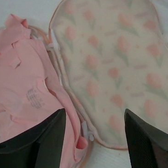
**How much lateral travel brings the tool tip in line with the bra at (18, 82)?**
131 mm left.

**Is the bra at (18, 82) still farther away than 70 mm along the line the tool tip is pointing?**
Yep.

